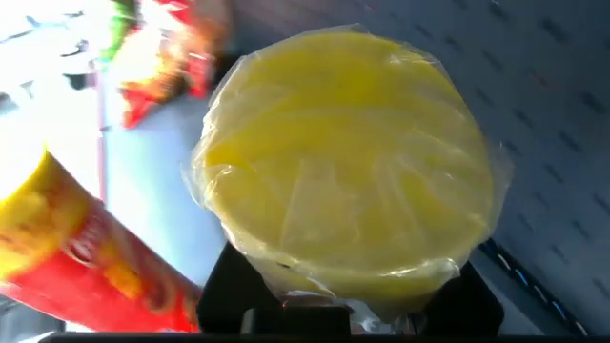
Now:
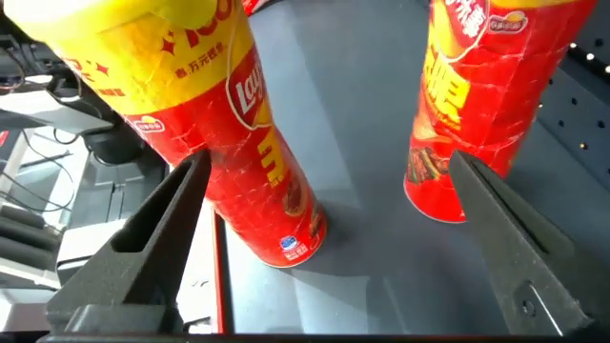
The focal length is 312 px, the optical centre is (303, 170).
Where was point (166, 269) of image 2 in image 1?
on the gripper
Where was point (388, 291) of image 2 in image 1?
out of view
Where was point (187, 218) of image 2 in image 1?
on the gripper
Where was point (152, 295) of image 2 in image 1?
on the gripper
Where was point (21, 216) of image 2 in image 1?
out of view
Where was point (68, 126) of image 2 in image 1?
out of view
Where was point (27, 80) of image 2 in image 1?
out of view
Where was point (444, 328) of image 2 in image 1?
out of view
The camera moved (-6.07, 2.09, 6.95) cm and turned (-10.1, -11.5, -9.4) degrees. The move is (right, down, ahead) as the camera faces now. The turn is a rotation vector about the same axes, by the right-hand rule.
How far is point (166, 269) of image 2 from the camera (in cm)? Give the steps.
Same point in image 1: it moves with the camera, so can't triangulate
Estimated depth ≈ 8.4 cm
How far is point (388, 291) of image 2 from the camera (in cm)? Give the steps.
Same point in image 1: out of view, so can't triangulate
Estimated depth ≈ 20.3 cm
